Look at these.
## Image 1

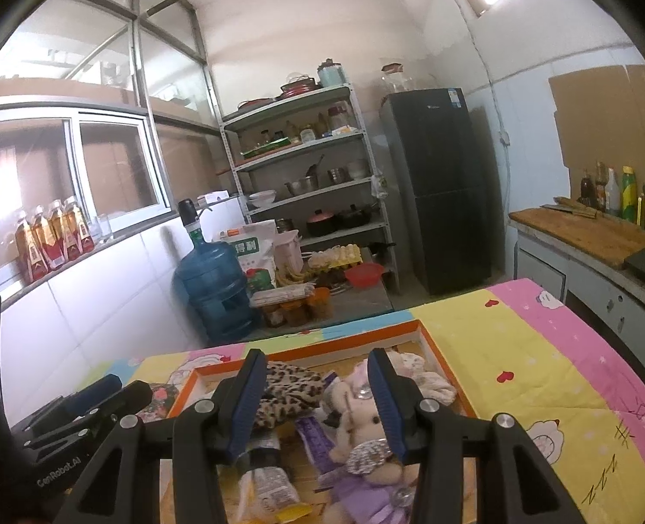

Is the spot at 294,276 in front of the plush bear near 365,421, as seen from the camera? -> no
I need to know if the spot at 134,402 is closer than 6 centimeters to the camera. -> no
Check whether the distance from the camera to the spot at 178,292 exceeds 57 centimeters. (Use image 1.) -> yes
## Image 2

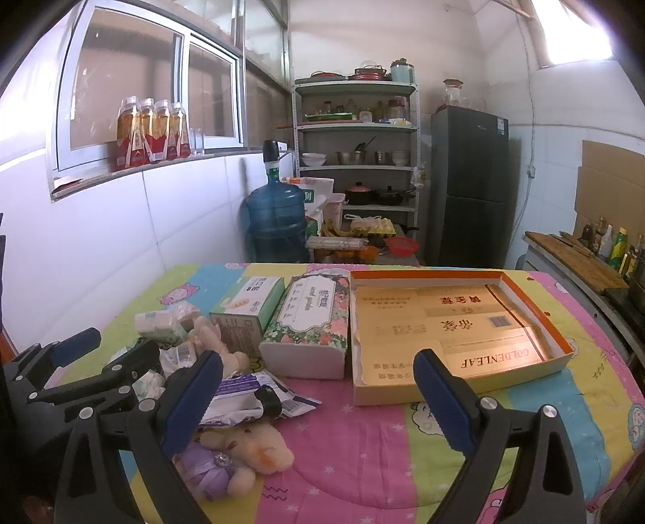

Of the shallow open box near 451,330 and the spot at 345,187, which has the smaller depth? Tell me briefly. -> The shallow open box near 451,330.
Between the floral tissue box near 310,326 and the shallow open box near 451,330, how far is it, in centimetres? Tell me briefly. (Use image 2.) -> Just about 19.5 centimeters.
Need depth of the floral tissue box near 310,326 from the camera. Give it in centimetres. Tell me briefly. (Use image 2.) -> The depth is 24.5 centimeters.
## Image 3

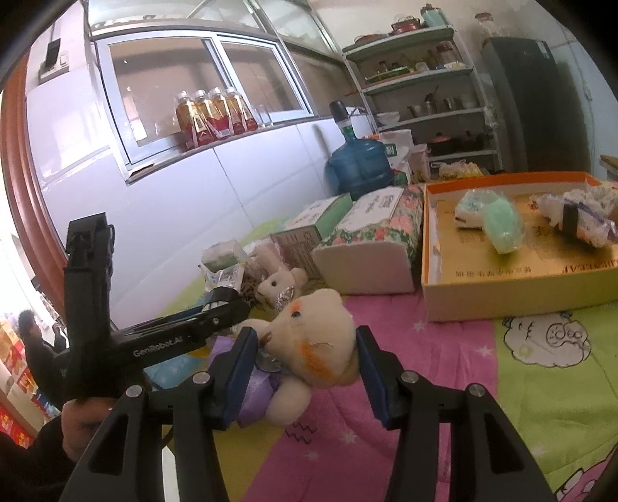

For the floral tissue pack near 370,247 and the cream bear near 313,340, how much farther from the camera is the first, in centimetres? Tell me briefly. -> Something like 6.8 centimeters.
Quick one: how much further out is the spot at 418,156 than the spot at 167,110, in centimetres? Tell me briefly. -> The spot at 418,156 sits 67.7 centimeters further back.
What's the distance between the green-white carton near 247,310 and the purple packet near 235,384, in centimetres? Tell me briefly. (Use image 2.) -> That's roughly 9.0 centimeters.
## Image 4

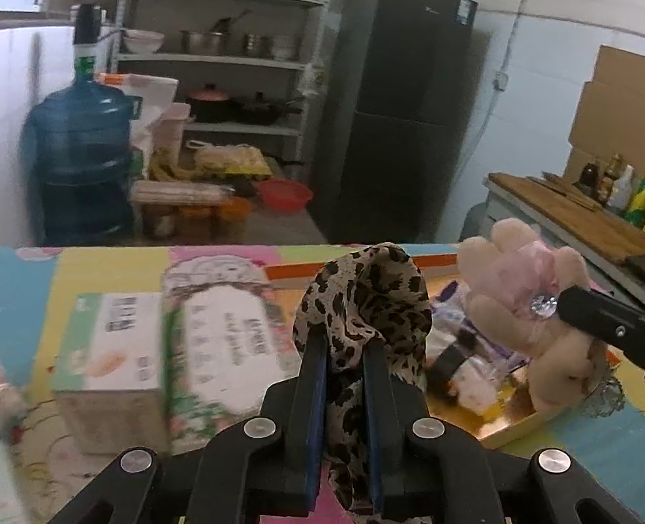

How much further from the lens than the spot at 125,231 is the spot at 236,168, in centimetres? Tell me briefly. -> By about 47.3 centimeters.
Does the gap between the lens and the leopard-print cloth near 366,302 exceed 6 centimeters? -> yes
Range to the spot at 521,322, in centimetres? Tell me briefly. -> It's 17.6 centimeters away.
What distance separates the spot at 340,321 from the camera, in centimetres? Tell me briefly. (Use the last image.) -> That's 11.5 centimeters.
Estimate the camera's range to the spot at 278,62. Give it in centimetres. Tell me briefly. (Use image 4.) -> I'd say 181.3 centimeters.
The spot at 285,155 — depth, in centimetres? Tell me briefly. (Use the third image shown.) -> 78.6 centimeters or so.
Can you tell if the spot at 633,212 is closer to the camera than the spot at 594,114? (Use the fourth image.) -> yes
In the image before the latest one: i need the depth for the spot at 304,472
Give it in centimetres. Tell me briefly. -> The camera is 9.7 centimeters from the spot at 304,472.
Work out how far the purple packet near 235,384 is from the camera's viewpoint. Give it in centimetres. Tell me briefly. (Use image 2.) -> 19.1 centimeters.
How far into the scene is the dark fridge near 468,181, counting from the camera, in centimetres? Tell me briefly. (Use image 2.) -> About 154.0 centimeters from the camera.
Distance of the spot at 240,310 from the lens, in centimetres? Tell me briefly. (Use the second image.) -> 26.3 centimeters.
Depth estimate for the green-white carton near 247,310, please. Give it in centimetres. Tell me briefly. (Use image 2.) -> Looks like 26.1 centimeters.
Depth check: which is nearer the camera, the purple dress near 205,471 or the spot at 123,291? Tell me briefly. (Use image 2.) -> The purple dress near 205,471 is the nearer one.
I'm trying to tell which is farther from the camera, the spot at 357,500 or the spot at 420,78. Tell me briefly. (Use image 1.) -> The spot at 420,78 lies farther out.
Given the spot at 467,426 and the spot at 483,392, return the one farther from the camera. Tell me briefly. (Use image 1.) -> Probably the spot at 483,392.
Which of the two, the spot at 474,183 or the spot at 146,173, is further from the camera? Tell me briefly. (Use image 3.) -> My answer is the spot at 146,173.
